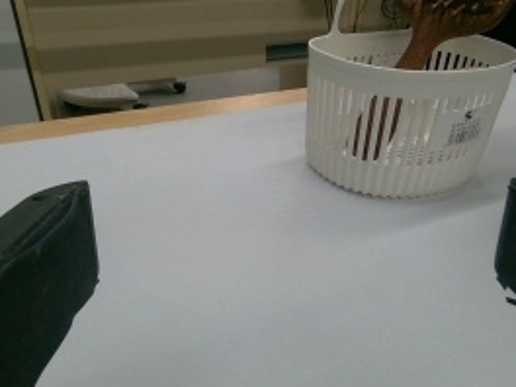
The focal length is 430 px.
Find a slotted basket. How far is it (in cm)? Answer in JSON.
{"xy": [407, 120], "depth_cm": 28.3}
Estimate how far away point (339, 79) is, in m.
0.291
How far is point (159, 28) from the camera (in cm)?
138.3
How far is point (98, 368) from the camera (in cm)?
19.4
